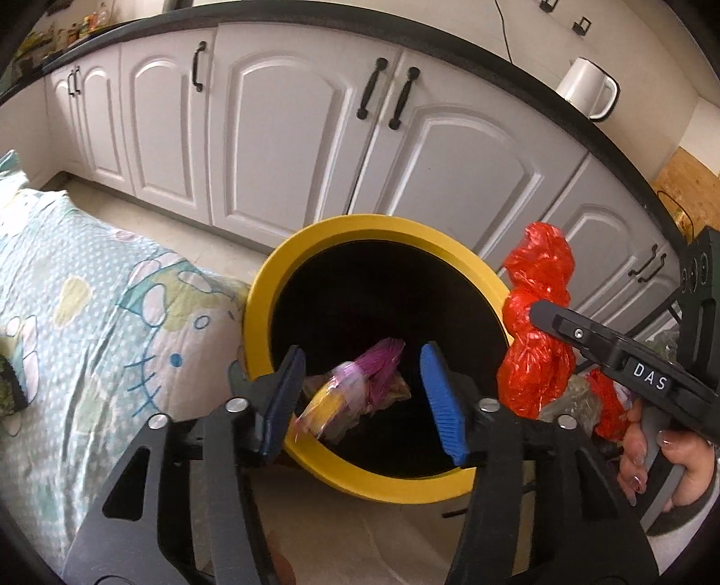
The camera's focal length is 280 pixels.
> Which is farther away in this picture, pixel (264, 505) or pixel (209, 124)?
pixel (209, 124)
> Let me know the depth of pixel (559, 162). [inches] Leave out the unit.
15.4
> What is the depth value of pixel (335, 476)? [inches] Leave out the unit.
5.3
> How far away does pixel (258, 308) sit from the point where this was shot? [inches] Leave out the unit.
7.5
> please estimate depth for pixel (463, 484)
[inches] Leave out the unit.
5.7
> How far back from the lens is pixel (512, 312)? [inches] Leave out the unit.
6.8
